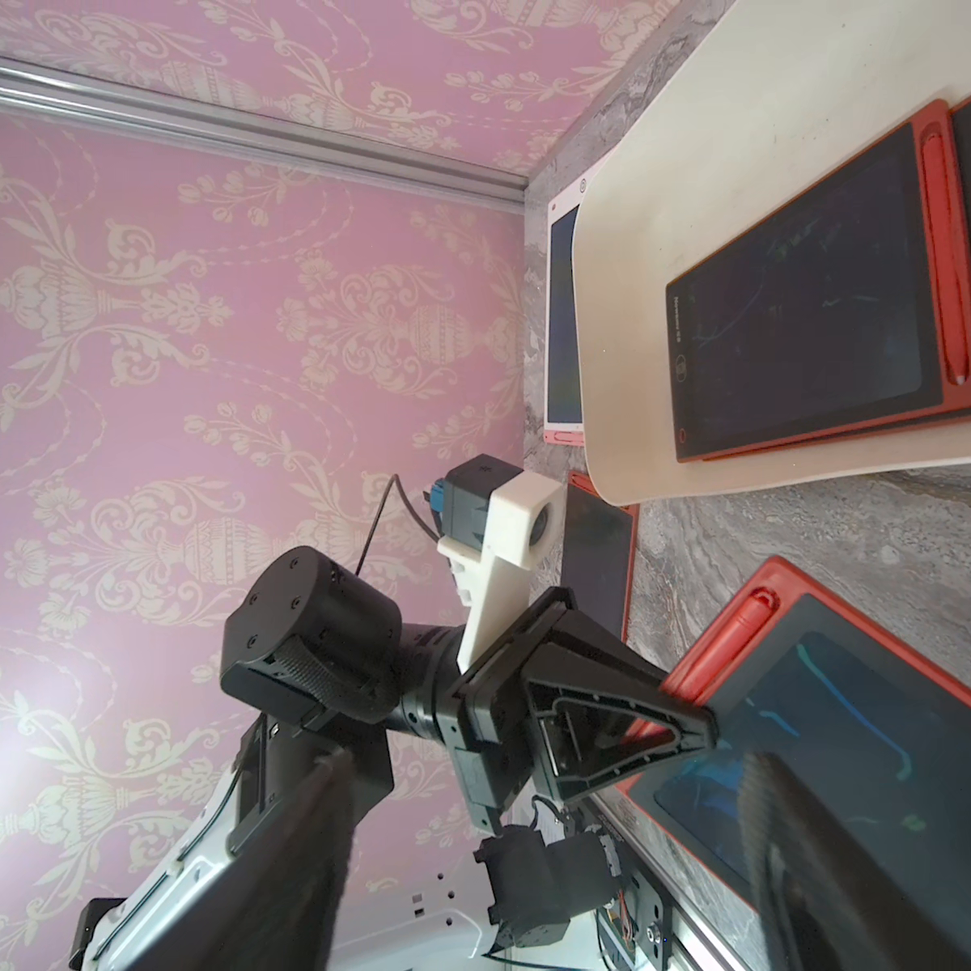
In the end effector frame, the vertical misalignment between the approach axis and the tablet located at [820, 321] is 1.8 cm up.
Along the tool axis, the tablet located at [820, 321] sits beyond the tool tip by 27.5 cm.
To line the gripper up with the tablet located at [820, 321], it needs to move 16.6 cm right.
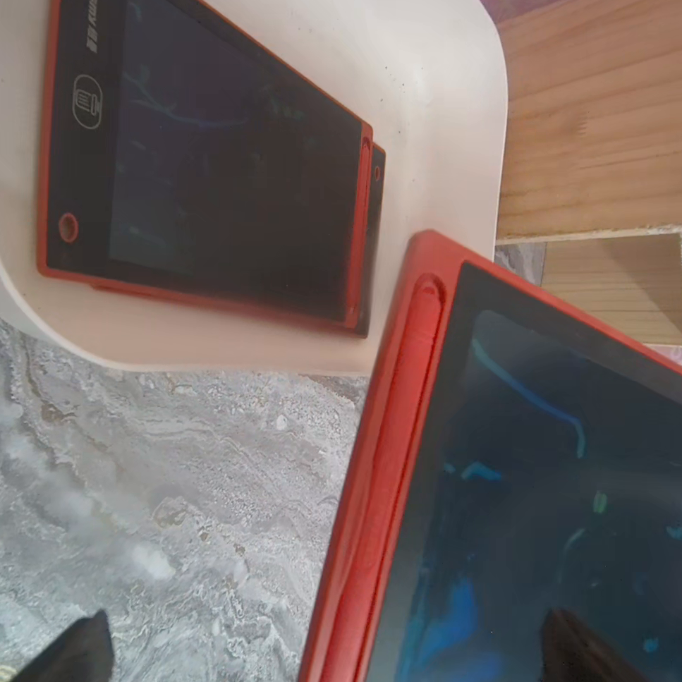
In the end effector frame, the vertical misalignment between the approach axis and the writing tablet located at [211, 173] is 6.0 cm up.
Along the tool axis, the writing tablet located at [211, 173] sits beyond the tool tip by 21.3 cm.
To line the gripper up with the writing tablet located at [211, 173], it needs to move 6.2 cm left.
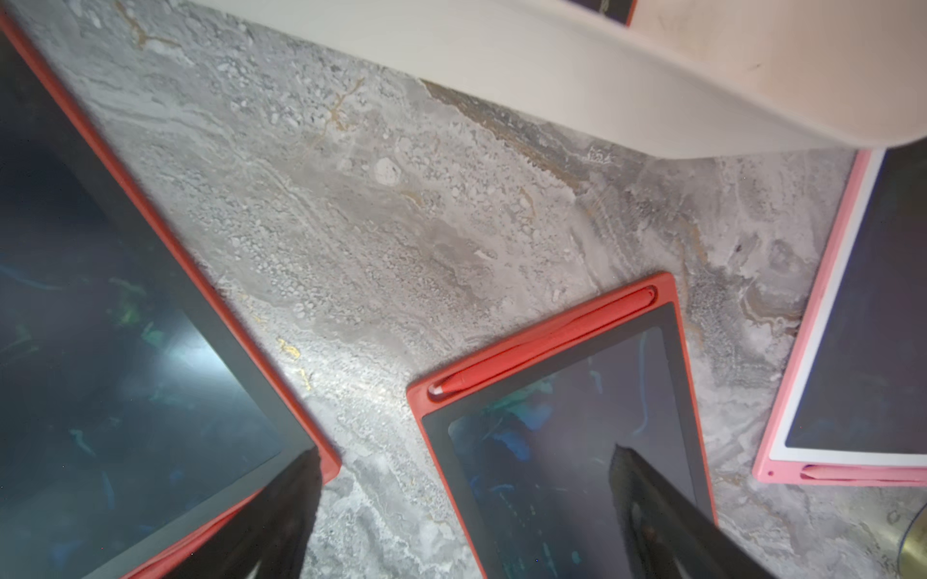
Along the tool axis, the pink-framed tablet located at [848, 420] sits beyond the tool tip by 8.9 cm.
To line the gripper up with the pink-framed tablet, it needs to move 24.5 cm right.
